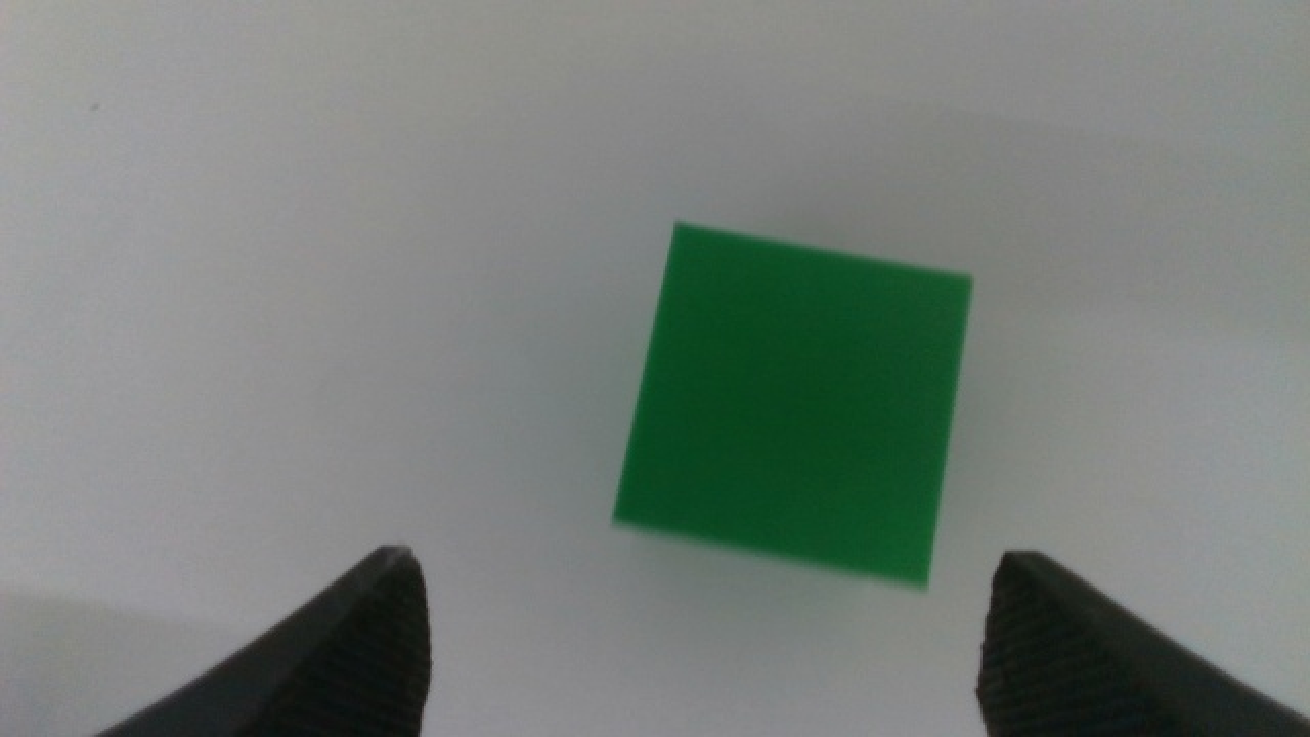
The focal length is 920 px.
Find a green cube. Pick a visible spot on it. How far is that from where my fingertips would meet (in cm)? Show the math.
Where the fingertips would meet: at (699, 622), depth: about 11.9 cm
Green cube: at (784, 463), depth: about 15.7 cm
Ahead = object depth - fingertip depth = 15.7 - 11.9 = 3.8 cm
Right of the fingertips: about 1.7 cm
Down from the fingertips: about -1.7 cm
Distance = sqrt(ahead^2 + right^2 + down^2) = sqrt(3.8^2 + 1.7^2 + (-1.7)^2) = 4.5 cm
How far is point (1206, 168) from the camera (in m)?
0.21
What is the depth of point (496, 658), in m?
0.20
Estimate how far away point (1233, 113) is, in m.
0.21
